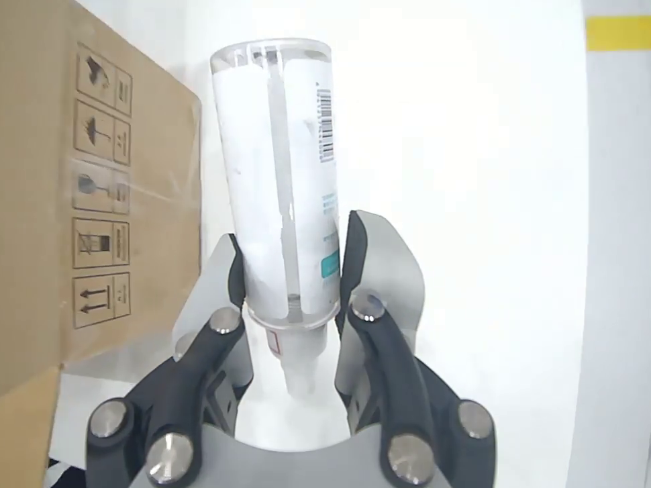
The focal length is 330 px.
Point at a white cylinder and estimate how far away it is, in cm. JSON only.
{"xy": [272, 88], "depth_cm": 8.5}
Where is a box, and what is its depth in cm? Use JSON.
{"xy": [93, 233], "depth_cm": 21.8}
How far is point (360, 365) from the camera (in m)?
0.085
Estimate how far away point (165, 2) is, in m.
0.370
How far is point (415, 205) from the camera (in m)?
0.296
